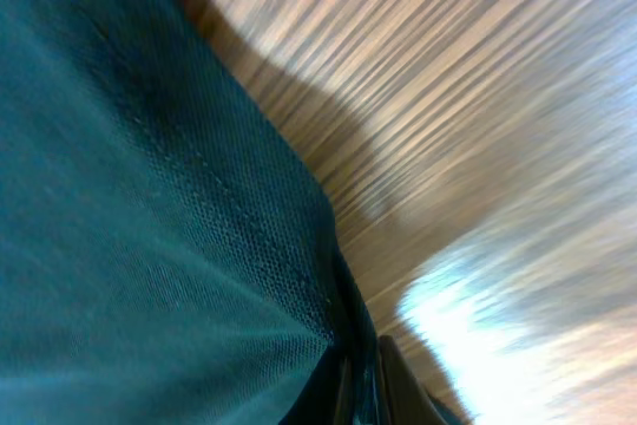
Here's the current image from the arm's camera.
(1) How far is the shirt located at (138, 260) from the end of the gripper fingers? No need to be exact.
Solution: 6 centimetres
